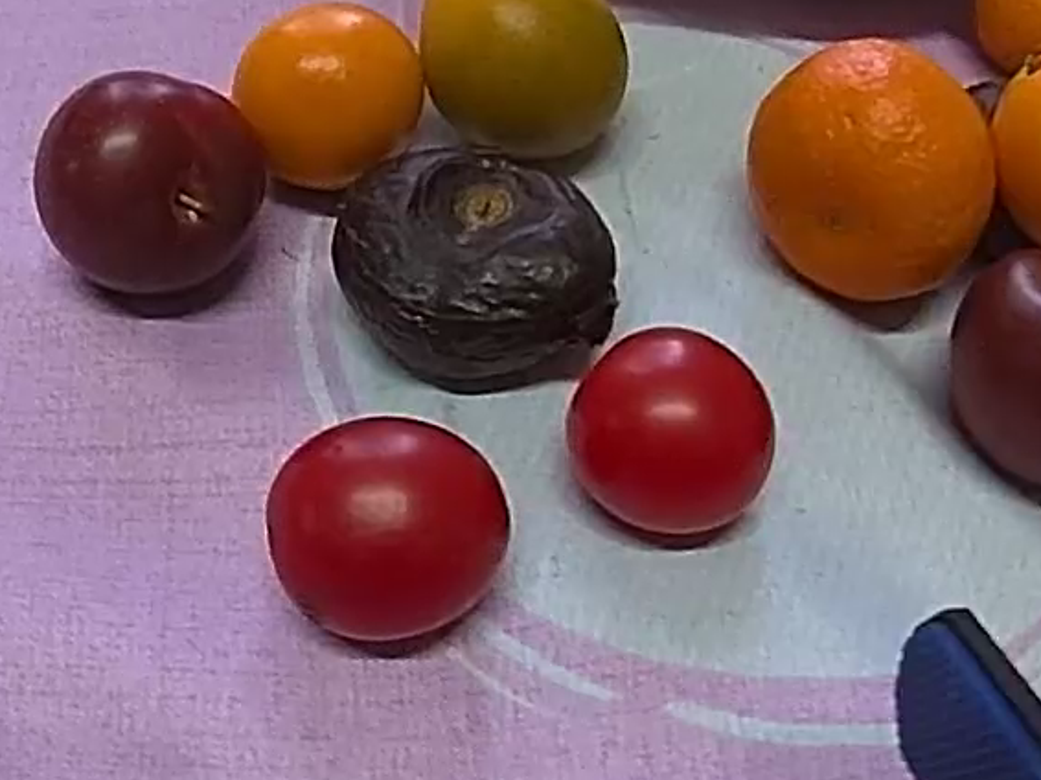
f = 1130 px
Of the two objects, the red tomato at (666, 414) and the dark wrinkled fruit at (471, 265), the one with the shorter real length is the red tomato.
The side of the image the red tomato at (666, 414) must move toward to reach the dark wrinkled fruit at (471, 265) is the left.
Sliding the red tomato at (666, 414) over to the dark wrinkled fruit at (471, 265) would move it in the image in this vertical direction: up.
